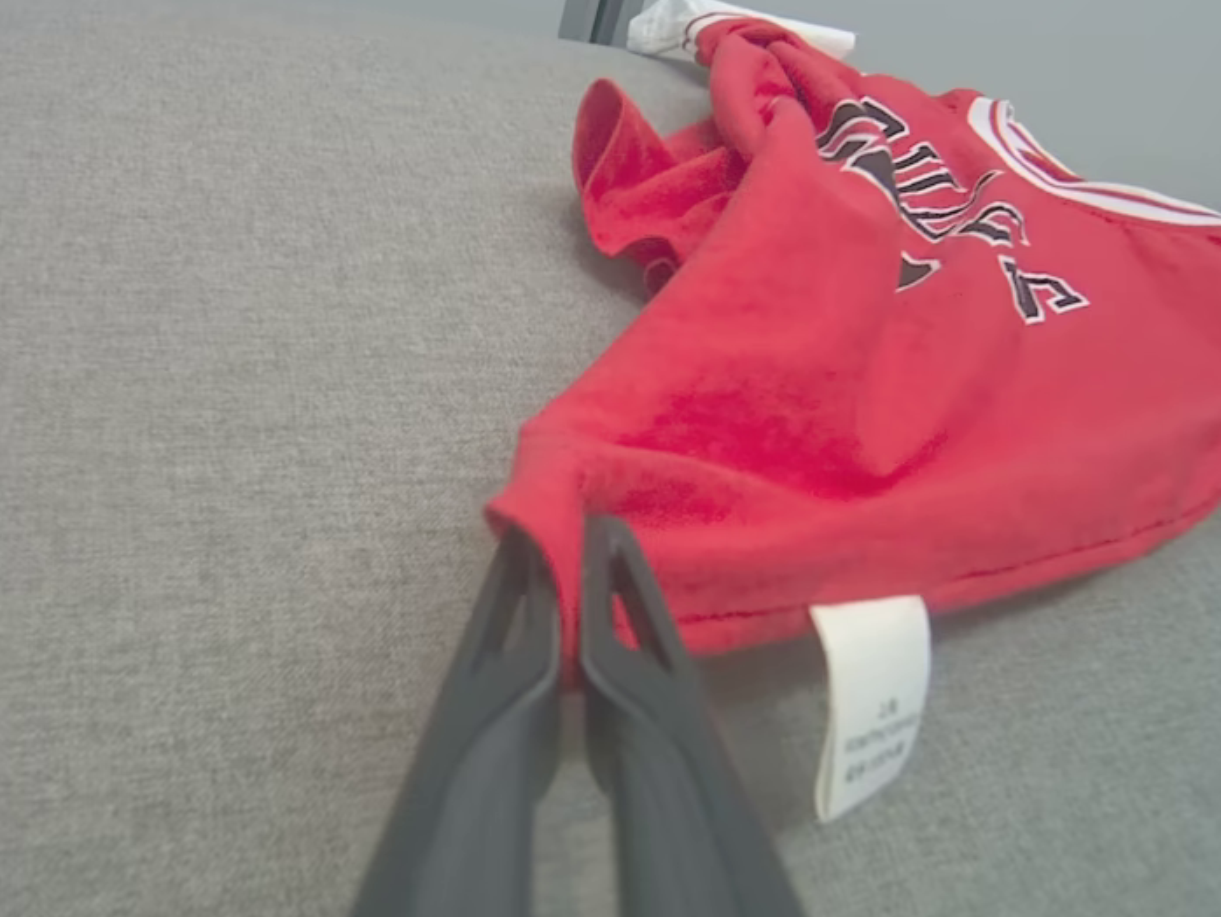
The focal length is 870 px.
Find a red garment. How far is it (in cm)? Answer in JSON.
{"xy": [938, 391], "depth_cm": 20.5}
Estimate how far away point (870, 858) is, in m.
0.145
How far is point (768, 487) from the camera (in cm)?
14.7
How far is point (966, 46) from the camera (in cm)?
80.0
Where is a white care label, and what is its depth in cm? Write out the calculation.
Position in the image: (875, 636)
Endpoints: (869, 601), (874, 792)
Span in the image = √((874 − 869)² + (792 − 601)²) = 191 px
True span ≈ 2.9 cm
Distance = focal length × true span ÷ span in the image = 870 × 2.9 ÷ 191 = 13.2 cm
